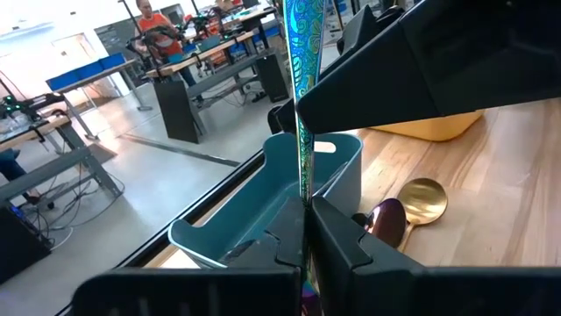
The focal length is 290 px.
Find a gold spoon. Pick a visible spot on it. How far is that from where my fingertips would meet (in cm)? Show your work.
Where the fingertips would meet: at (308, 210), depth ≈ 11.0 cm
Gold spoon: at (422, 197), depth ≈ 29.3 cm
Ahead = object depth - fingertip depth = 29.3 - 11.0 = 18.3 cm
Right of the fingertips ≈ 13.5 cm
Down from the fingertips ≈ 1.9 cm
Distance = √(ahead² + right² + down²) = √(18.3² + 13.5² + 1.9²) = 22.8 cm
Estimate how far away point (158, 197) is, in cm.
252.5
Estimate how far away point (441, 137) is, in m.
0.392
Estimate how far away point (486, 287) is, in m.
0.035
